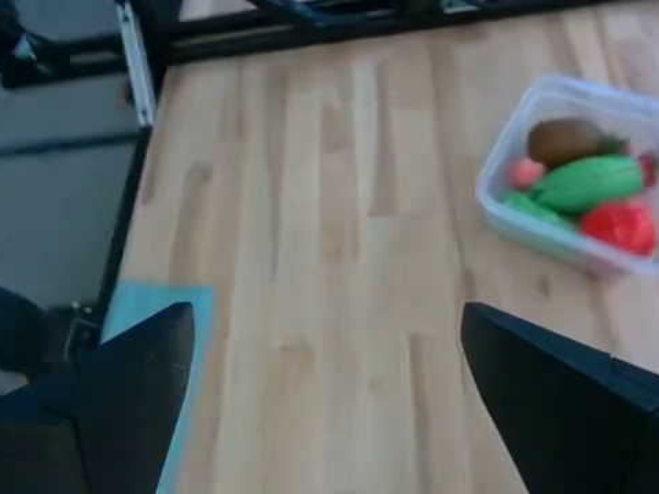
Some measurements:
Need depth of the brown kiwi at (566, 139) from the camera. Reply in plain English. -> Approximately 0.458m.
Depth estimate for pixel (284, 135), please. Reply in plain English. -> Close to 0.564m.
Pixel (559, 273) and pixel (63, 107): which one is nearer to the camera? Reply in plain English. -> Pixel (559, 273).
Is pixel (643, 170) less than 0.77m out from the lens? Write 1 for yes and 0 for no. -> 1
